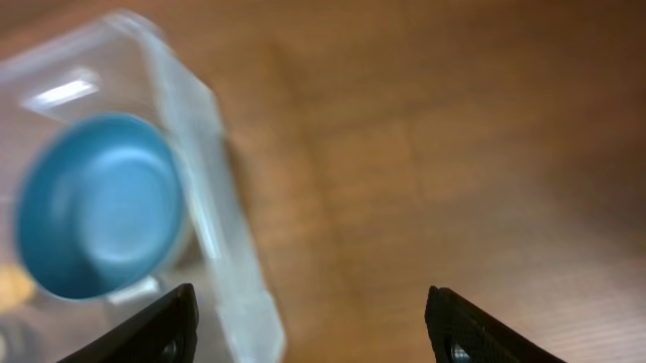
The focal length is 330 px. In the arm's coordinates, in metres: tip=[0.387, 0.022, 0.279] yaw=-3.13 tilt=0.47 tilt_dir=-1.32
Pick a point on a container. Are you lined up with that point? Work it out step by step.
Container: pixel (106, 70)
Where the gripper would land: (350, 217)
Gap right in the picture ~ -0.240 m
Gap up in the picture ~ 0.149 m
Picture right, in the arm's axes = (cos(yaw), sin(yaw)) = (cos(-3.13), sin(-3.13)) = (-1.000, -0.012)
Picture up, in the arm's axes = (-sin(yaw), cos(yaw)) = (0.012, -1.000)
Move = gap right * picture right + gap up * picture up = -0.240 * (-1.000, -0.012) + 0.149 * (0.012, -1.000) = (0.242, -0.146) m
Target = tip + move = (0.387, 0.022) + (0.242, -0.146) = (0.629, -0.124) m
Distance to move = sqrt(0.242**2 + (-0.146)**2) = 0.283 m
Lined up (within 0.02 m)? 0.283 >= 0.02, so no
